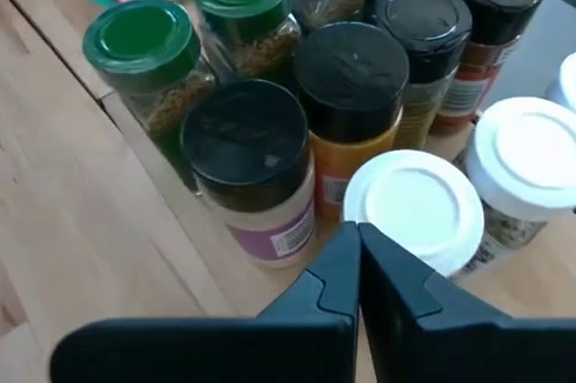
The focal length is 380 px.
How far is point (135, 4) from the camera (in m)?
0.16
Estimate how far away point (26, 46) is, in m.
0.36
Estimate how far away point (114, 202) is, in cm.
28.4
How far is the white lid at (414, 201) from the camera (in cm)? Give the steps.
Actual size ~ 4.4 cm
Opposite edges: (358, 170), (479, 237)
Apparent size = sqrt((479 - 358)**2 + (237 - 170)**2) = 138 px
Distance = focal length * actual size / apparent size = 380 * 4.4 / 138 = 12.1 cm
